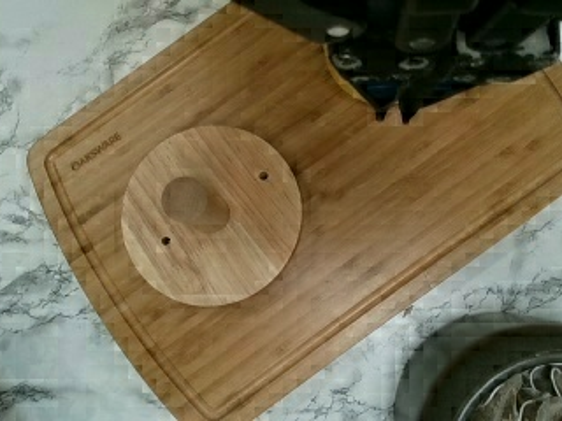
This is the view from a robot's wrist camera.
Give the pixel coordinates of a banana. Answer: No banana in view
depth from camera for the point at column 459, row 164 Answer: 428mm
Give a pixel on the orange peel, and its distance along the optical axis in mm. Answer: Not in the image
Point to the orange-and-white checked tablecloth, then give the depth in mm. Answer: No orange-and-white checked tablecloth visible
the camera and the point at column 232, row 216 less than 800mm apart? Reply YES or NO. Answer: YES
